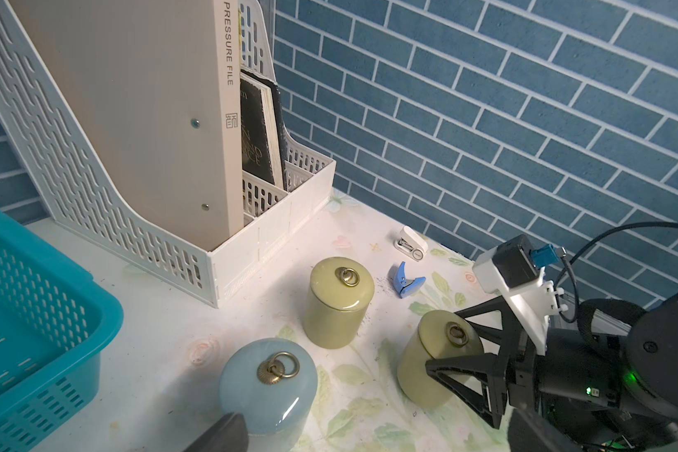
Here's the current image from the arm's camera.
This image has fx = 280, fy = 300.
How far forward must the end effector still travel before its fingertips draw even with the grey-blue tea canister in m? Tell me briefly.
The grey-blue tea canister: 0.101 metres.
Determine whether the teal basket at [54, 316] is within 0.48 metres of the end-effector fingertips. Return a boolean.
true
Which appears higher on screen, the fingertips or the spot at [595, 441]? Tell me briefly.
The fingertips are higher in the image.
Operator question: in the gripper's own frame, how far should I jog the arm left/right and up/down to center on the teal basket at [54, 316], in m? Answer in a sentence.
It's 0.297 metres left and 0.071 metres down in the gripper's frame.
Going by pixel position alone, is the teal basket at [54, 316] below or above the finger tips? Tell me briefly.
In the picture, the teal basket at [54, 316] is above the finger tips.
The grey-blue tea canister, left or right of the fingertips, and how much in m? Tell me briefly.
0.089 metres left or so.
